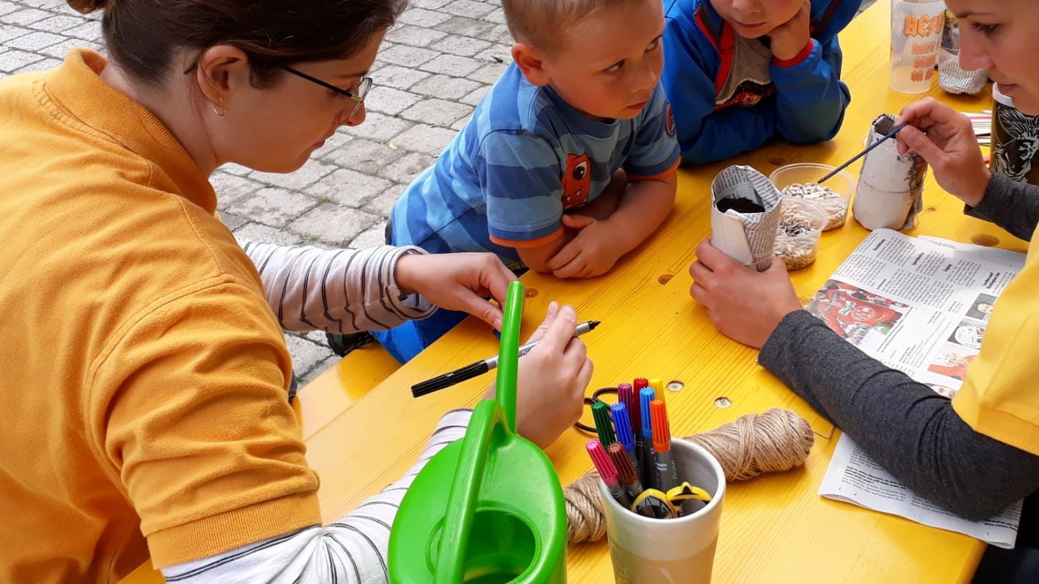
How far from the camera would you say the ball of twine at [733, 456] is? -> 1.025 m
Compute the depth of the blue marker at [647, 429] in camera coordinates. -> 0.914 m
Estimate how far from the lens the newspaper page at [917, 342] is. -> 1.181 m
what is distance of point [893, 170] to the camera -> 1.336 m
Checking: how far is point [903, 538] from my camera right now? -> 0.986 m
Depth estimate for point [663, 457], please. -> 0.912 m
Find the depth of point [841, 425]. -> 1.073 m
